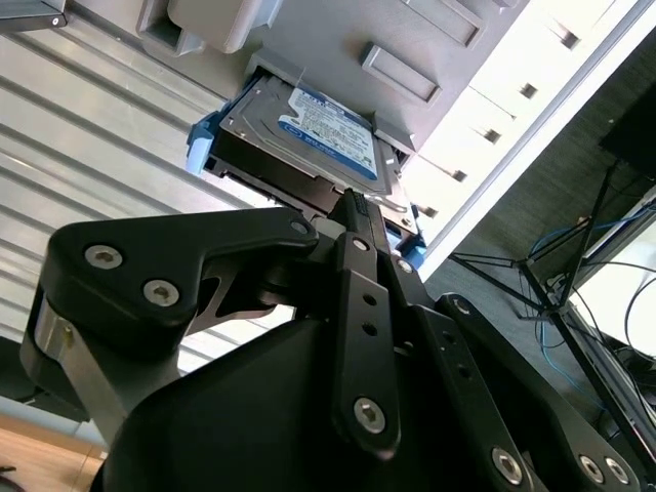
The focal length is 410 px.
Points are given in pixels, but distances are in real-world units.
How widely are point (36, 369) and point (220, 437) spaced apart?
52mm

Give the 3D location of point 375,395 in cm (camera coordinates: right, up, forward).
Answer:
(0.8, -2.6, 6.9)

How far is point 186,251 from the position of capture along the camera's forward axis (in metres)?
0.083

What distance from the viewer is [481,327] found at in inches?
4.18

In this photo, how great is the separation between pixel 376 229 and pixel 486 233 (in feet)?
4.162

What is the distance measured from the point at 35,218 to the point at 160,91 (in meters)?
0.180

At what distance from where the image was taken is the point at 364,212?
14.4 centimetres

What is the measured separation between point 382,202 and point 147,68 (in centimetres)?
22.1

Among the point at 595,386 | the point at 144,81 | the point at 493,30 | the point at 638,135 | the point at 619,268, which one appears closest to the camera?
the point at 493,30

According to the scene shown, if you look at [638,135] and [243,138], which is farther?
[638,135]

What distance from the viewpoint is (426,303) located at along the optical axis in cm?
11.1

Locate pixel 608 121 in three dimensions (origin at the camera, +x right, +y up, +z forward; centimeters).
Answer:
(77.0, 33.4, 109.7)

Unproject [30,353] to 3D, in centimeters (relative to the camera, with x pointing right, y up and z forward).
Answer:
(-6.1, -2.3, 8.3)

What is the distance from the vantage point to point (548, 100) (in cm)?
30.1

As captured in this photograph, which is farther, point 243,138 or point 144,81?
point 144,81

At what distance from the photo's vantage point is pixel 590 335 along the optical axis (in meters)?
1.041

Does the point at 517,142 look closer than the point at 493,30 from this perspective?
No

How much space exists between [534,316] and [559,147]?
590mm

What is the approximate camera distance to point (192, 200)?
0.356m

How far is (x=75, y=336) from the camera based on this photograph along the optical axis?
0.232 feet

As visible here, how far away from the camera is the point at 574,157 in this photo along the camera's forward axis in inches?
45.51

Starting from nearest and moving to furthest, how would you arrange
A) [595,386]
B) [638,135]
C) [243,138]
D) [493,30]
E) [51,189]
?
[243,138] → [493,30] → [51,189] → [595,386] → [638,135]

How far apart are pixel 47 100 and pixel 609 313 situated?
4.937ft
